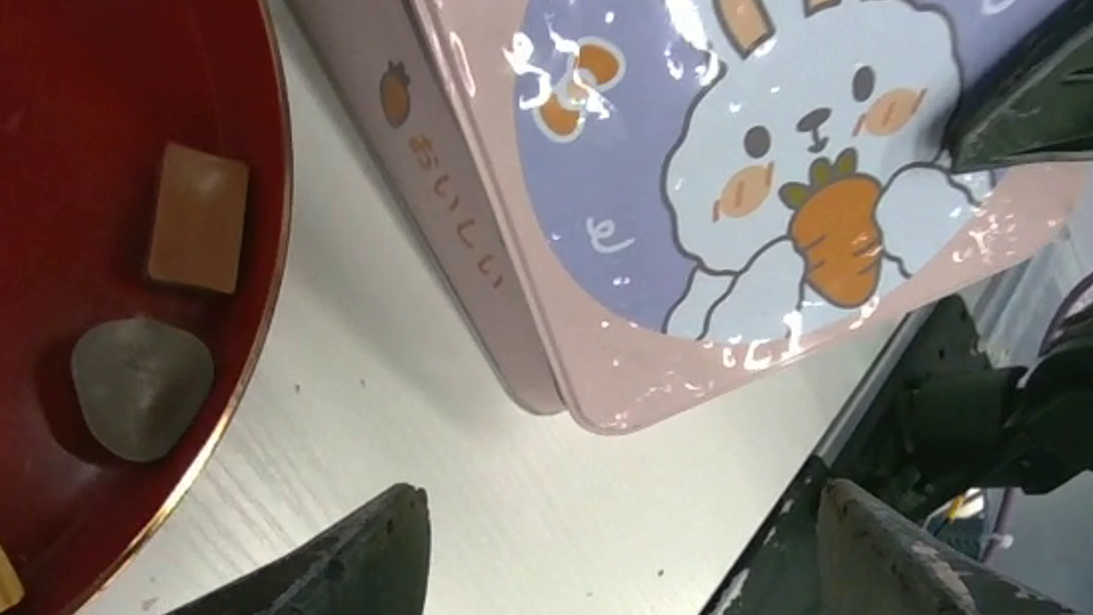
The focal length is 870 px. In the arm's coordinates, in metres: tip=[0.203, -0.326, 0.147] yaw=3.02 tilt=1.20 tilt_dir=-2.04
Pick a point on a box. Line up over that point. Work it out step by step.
Box: at (652, 88)
Going straight down, the gripper lands at: (313, 524)
Offset right in the picture ≈ 0.031 m
Offset up in the picture ≈ 0.101 m
Picture right, in the arm's axes = (cos(yaw), sin(yaw)) = (cos(3.02), sin(3.02)) = (-0.993, 0.121)
Picture up, in the arm's axes = (-sin(yaw), cos(yaw)) = (-0.121, -0.993)
Move = offset right × picture right + offset up × picture up = 0.031 × (-0.993, 0.121) + 0.101 × (-0.121, -0.993) = (-0.043, -0.097) m
Goal = tip + move = (0.203, -0.326) + (-0.043, -0.097) = (0.160, -0.423) m
Length of the move = √((-0.043)² + (-0.097)²) = 0.106 m
Already lined up (within 0.02 m)? 0.106 ≥ 0.02, so no
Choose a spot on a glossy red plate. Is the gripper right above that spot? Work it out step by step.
Glossy red plate: at (10, 44)
Going straight down, the gripper lands at: (313, 524)
Offset right in the picture ≈ -0.087 m
Offset up in the picture ≈ 0.115 m
Picture right, in the arm's axes = (cos(yaw), sin(yaw)) = (cos(3.02), sin(3.02)) = (-0.993, 0.121)
Picture up, in the arm's axes = (-sin(yaw), cos(yaw)) = (-0.121, -0.993)
Move = offset right × picture right + offset up × picture up = -0.087 × (-0.993, 0.121) + 0.115 × (-0.121, -0.993) = (0.072, -0.125) m
Goal = tip + move = (0.203, -0.326) + (0.072, -0.125) = (0.275, -0.451) m
Length of the move = √(0.072² + (-0.125)²) = 0.144 m
Lined up (within 0.02 m)? 0.144 ≥ 0.02, so no
